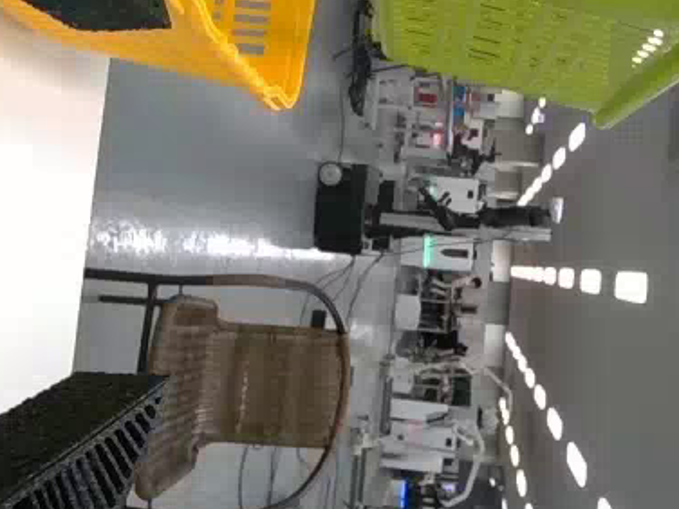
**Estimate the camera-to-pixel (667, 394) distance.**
5.25 m

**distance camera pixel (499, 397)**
8.59 m

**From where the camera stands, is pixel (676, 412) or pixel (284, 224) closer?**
pixel (284, 224)

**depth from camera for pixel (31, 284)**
0.59 m

